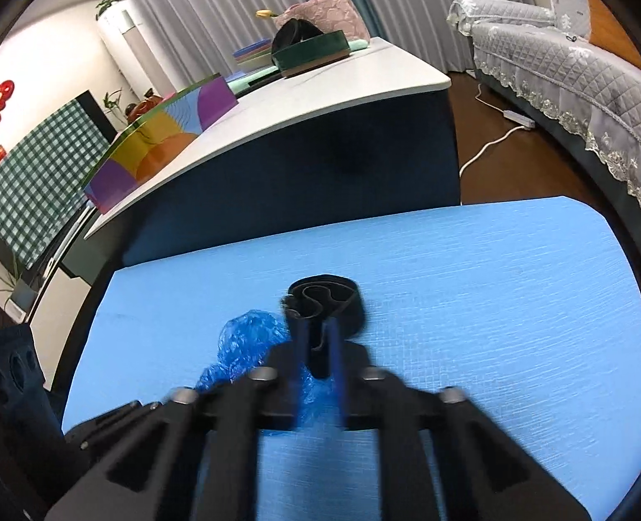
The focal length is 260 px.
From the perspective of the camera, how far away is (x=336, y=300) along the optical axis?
143 millimetres

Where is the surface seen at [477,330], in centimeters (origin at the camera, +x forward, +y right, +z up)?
(12.1, 8.8, -3.9)

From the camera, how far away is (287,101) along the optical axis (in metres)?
0.20

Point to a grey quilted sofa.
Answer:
[569,80]

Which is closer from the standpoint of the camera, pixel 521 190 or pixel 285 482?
pixel 285 482

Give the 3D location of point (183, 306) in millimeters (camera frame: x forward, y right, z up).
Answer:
(233, -140, -47)

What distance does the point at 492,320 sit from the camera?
0.12m

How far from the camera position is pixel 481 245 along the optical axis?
152 mm

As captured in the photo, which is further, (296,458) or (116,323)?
(116,323)

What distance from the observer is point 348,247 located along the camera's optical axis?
0.649 ft

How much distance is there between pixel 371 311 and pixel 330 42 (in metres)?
0.45

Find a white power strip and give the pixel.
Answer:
(519, 118)

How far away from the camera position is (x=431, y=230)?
0.18 metres

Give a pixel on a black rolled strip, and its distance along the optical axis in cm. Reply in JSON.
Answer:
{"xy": [324, 306], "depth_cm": 13.8}

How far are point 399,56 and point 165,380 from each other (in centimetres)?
42.4

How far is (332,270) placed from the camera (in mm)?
189

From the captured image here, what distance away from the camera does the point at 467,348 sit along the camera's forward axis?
11.8 cm

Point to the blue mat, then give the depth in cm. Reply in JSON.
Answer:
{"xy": [485, 281], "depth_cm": 13.6}

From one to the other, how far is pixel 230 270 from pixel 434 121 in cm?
21.4

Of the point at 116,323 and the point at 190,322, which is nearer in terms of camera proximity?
the point at 190,322

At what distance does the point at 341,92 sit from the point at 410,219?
111 millimetres

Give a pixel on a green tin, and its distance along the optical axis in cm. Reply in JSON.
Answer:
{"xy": [311, 55], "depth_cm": 34.0}
